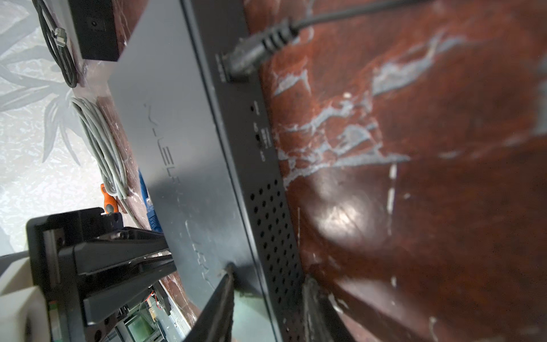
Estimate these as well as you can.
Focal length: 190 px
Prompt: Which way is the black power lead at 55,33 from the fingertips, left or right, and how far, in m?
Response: Left 0.273 m

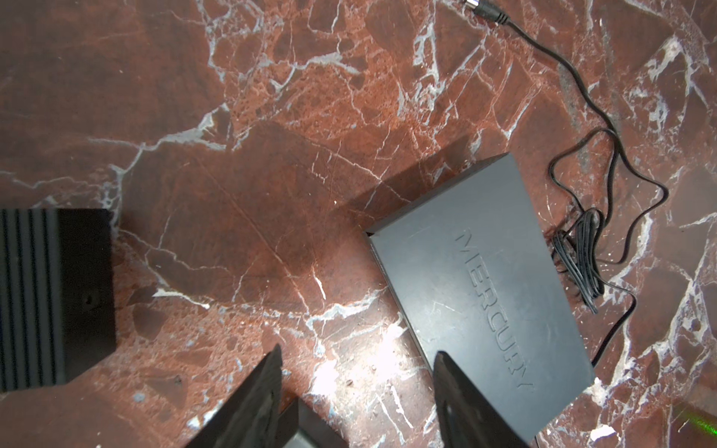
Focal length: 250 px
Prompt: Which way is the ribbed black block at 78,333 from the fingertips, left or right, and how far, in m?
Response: Left 0.116 m

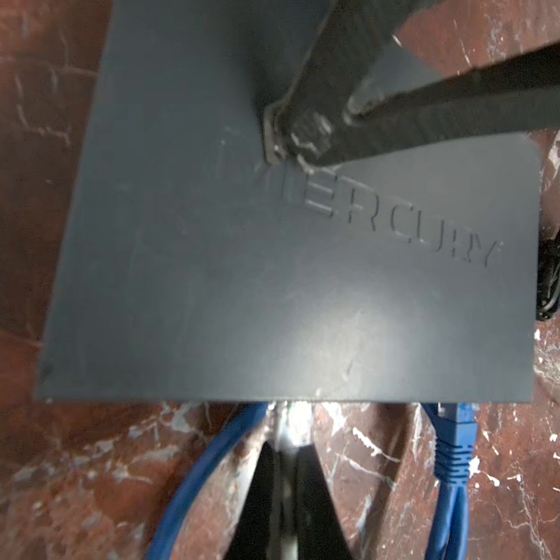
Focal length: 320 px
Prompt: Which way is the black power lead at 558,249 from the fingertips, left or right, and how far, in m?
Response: Right 0.152 m

